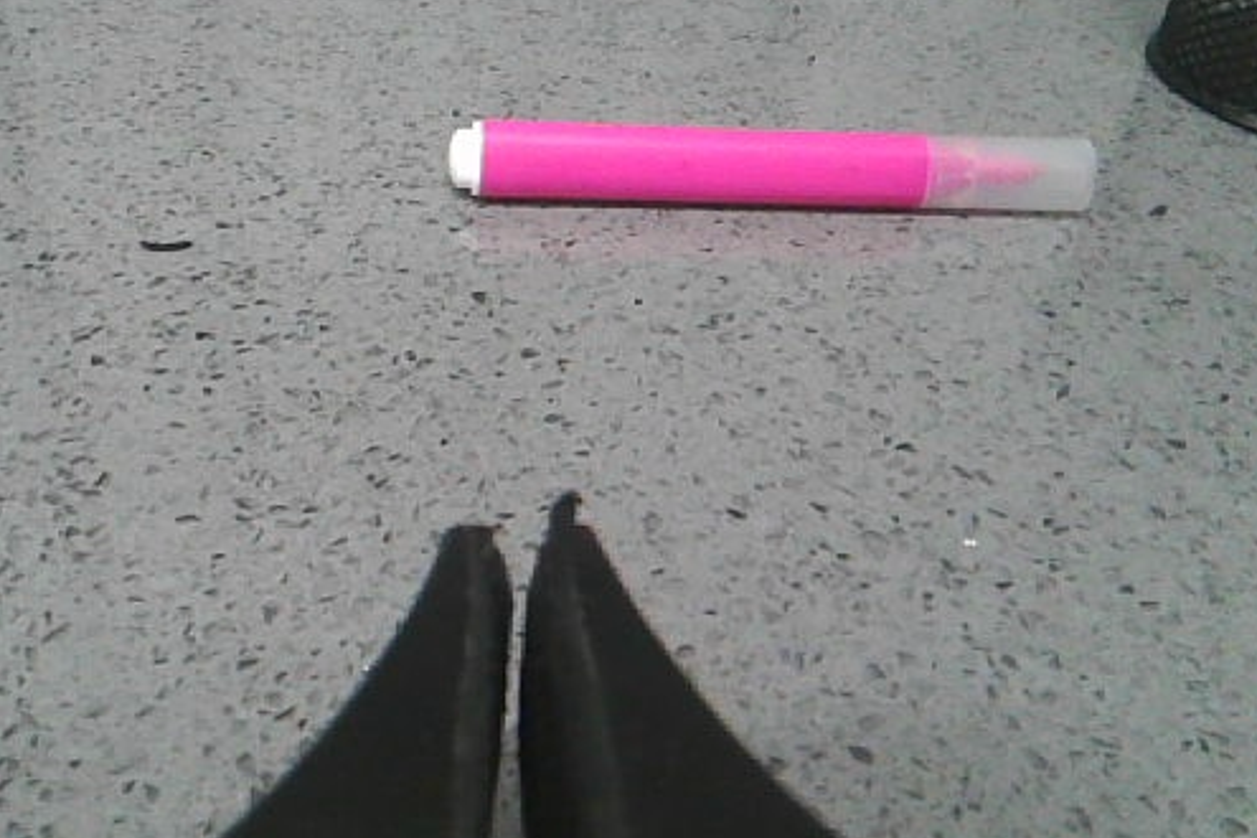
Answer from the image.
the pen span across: 15 mm
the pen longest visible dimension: 133 mm
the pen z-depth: 253 mm
